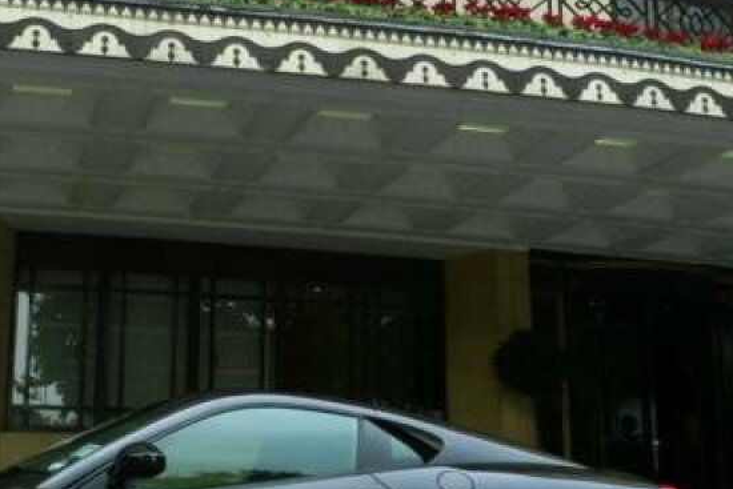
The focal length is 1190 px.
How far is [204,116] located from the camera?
8314 mm

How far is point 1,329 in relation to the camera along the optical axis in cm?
1030

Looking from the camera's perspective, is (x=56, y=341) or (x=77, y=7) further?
(x=56, y=341)

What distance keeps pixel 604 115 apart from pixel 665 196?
2437mm

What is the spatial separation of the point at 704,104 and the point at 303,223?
3.98m

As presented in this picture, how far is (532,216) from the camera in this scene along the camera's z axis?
36.3ft

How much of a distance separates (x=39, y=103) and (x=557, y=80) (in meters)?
3.48

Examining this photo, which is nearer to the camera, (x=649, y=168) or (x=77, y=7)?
(x=77, y=7)

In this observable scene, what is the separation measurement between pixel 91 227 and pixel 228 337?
1733 millimetres

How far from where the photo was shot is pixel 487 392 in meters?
11.8

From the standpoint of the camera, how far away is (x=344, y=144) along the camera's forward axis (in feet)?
29.1

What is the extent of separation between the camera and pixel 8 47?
685cm

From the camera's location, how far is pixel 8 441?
33.6 ft

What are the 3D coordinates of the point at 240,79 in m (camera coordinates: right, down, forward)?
(-0.80, -1.04, 7.48)

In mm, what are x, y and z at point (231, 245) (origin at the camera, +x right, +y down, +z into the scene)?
(-1306, 13, 11411)

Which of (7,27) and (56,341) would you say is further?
(56,341)

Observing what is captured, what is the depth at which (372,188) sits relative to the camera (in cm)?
1008

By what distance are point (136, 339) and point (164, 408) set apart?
21.1 feet

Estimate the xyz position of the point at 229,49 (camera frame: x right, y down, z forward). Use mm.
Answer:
(-839, -1191, 7248)

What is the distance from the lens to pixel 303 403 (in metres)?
4.86

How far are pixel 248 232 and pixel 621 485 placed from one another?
252 inches
